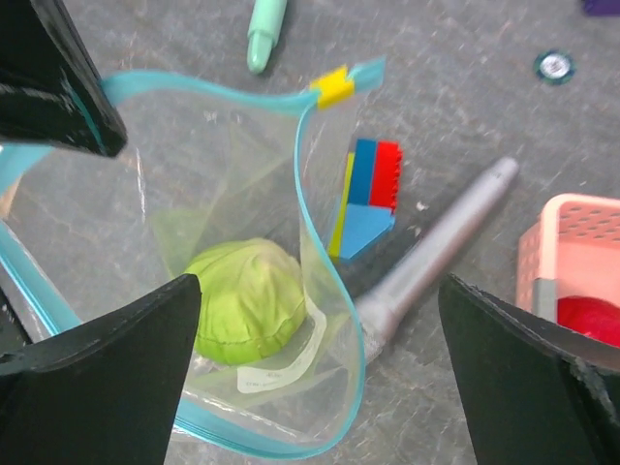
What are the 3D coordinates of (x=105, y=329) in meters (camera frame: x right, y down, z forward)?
(-0.045, 0.022, 0.094)

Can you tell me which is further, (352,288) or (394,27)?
(394,27)

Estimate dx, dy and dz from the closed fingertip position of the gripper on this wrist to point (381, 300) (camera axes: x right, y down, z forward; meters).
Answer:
(0.056, 0.039, 0.195)

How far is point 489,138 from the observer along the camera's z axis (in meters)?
0.40

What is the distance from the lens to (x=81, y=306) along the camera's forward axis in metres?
0.39

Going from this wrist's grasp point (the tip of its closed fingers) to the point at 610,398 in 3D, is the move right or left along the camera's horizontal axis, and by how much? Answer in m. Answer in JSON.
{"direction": "right", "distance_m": 0.041}

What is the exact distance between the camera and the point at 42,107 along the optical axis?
15.3 centimetres

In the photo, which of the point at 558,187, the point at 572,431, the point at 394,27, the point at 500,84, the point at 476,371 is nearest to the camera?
the point at 572,431

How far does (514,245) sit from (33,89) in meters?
0.36

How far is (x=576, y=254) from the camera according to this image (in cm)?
36.4

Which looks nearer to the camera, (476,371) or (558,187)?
(476,371)

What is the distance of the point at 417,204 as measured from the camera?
390 millimetres

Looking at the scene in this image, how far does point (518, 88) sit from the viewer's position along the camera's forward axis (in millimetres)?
417

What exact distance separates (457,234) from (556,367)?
30.1 centimetres

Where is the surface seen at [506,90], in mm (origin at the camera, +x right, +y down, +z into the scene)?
(200, -144, 418)

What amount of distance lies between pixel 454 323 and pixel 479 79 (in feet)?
1.21

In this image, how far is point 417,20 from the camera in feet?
1.47

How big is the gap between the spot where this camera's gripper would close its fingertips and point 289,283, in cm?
15.4

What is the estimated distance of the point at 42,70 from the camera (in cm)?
14.3

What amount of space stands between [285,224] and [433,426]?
21.4 centimetres

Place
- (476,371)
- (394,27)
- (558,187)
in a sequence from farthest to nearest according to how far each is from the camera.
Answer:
(394,27), (558,187), (476,371)

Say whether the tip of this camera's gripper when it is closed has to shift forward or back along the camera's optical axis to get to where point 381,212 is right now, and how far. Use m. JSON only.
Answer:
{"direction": "forward", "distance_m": 0.209}

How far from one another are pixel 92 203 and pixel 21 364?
0.38 metres

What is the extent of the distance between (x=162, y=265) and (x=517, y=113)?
0.38 m

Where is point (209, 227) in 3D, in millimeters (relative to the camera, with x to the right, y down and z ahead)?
(-94, -5, 398)

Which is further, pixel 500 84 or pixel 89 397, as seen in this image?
pixel 500 84

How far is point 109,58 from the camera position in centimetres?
46.4
